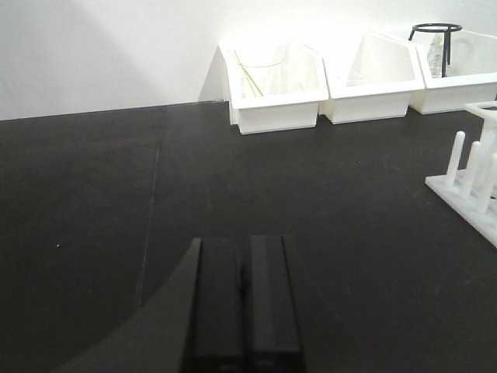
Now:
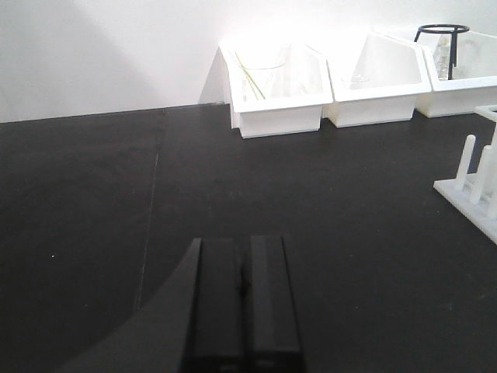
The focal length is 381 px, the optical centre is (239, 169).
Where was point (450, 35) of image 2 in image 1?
[443, 34]
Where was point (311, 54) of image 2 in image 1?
[308, 53]
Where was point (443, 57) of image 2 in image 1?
[437, 56]
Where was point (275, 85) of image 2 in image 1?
[273, 83]
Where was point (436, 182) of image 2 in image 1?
[427, 178]
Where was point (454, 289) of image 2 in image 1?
[441, 275]
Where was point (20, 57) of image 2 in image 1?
[23, 55]
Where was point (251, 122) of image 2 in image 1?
[249, 118]
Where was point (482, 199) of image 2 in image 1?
[472, 194]
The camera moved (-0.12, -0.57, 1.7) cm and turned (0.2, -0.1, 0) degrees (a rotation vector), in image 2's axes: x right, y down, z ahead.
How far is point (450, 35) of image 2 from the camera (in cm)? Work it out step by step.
Match in image 1: (443, 34)
Lens distortion: small
Without the rotation = (443, 34) rotated by (-0.2, 0.1, 0) degrees = (444, 35)
Parallax in x = 444 - 450 = -6 px, too small to triangulate
Estimated depth ≈ 66.3 cm
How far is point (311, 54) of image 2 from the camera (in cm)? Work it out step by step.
Match in image 1: (308, 53)
Lens distortion: small
Without the rotation = (308, 53) rotated by (-0.2, 0.1, 0) degrees = (309, 54)
Parallax in x = 309 - 311 = -2 px, too small to triangulate
Estimated depth ≈ 64.4 cm
